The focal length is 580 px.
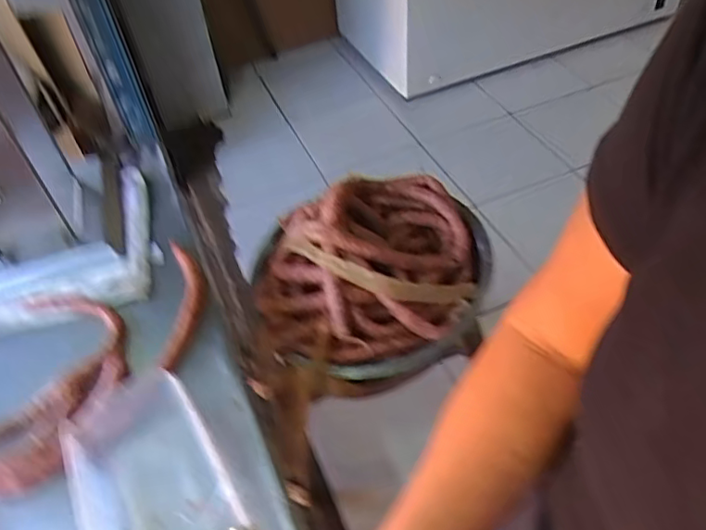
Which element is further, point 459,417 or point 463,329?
point 463,329

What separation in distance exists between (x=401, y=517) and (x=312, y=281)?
637 millimetres

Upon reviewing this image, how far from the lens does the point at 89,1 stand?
4.876 feet

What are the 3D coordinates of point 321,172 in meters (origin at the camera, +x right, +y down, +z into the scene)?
(-0.113, -0.335, 2.124)

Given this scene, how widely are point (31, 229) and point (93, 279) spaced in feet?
0.42

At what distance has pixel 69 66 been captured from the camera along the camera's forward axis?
1.69 meters

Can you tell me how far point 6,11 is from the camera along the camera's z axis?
5.058 ft

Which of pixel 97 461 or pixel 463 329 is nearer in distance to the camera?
pixel 97 461

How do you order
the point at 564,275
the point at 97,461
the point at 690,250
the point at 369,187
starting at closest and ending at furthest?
the point at 690,250, the point at 564,275, the point at 97,461, the point at 369,187

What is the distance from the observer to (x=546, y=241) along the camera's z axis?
1.80 metres

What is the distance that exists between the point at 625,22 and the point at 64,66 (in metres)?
2.10

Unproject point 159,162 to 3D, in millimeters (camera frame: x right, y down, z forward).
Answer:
(-358, -190, 1081)

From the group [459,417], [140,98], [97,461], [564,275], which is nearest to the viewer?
[564,275]

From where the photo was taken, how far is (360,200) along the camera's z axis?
108.0 centimetres

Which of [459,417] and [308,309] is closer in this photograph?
[459,417]

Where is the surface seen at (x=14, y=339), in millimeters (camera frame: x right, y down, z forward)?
(-507, 112, 874)

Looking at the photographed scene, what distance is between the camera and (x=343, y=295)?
97.1 cm

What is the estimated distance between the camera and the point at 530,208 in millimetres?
1820

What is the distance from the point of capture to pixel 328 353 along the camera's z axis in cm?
96.0

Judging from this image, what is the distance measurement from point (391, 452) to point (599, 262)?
113.2 cm

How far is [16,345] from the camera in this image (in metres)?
0.87

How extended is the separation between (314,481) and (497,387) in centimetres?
100.2

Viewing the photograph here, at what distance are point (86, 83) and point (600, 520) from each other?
1.85 metres
